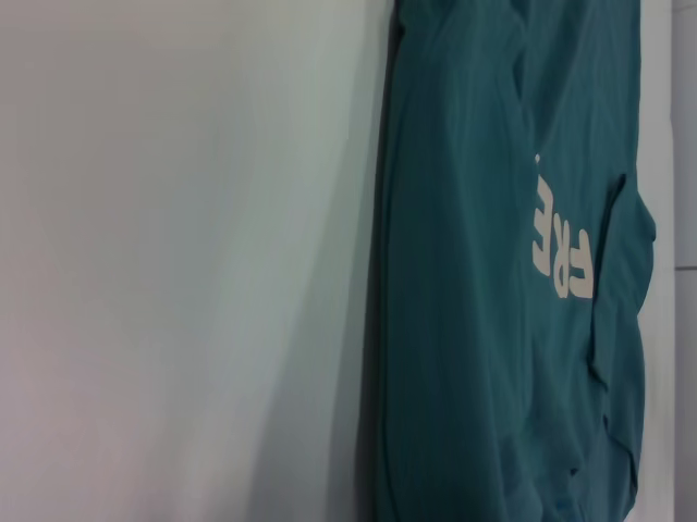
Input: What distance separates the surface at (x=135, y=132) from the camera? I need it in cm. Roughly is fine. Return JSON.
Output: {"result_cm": 14}
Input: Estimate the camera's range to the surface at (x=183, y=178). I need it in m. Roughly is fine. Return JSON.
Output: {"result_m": 0.15}
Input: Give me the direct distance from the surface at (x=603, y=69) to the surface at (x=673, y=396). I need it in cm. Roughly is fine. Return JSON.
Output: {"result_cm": 49}
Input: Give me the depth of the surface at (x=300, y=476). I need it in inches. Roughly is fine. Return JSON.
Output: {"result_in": 7}
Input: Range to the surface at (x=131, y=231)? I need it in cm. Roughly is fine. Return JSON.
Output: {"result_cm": 14}
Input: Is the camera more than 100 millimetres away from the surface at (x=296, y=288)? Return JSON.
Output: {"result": true}
